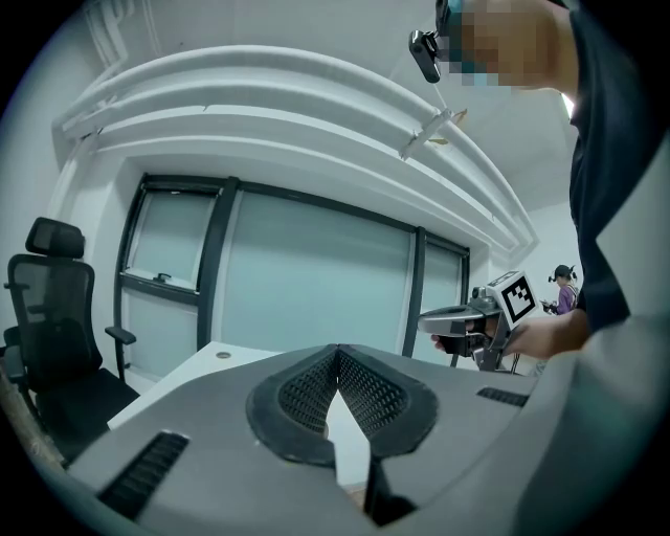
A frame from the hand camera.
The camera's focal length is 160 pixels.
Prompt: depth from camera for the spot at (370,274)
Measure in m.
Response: About 1.342 m.

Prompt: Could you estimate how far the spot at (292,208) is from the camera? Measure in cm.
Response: About 118.3 cm from the camera.

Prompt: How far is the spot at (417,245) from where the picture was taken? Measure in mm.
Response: 1455 mm or so.

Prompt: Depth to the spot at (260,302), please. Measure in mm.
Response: Around 1073 mm.

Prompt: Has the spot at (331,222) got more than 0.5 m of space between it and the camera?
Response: Yes.

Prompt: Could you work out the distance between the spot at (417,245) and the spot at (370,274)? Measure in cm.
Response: approx 59.0 cm

